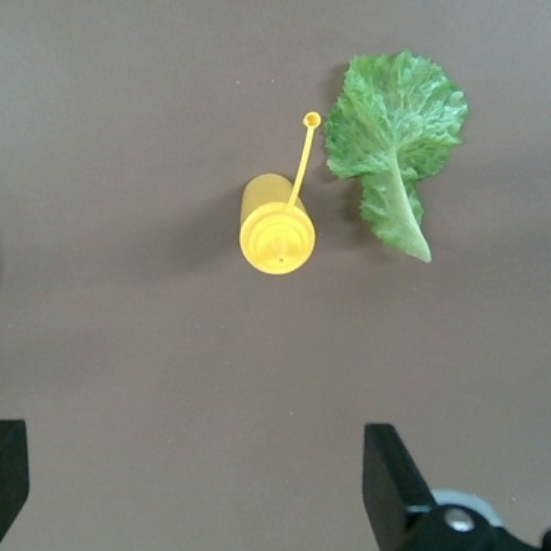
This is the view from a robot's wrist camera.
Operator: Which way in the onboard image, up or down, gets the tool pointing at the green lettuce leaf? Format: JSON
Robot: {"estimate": "up"}
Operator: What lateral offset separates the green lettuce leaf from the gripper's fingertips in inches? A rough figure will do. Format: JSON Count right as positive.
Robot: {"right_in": 6}
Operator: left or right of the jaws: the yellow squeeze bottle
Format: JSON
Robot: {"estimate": "right"}
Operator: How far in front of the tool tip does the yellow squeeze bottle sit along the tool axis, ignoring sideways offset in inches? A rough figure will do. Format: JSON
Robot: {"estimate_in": 7}
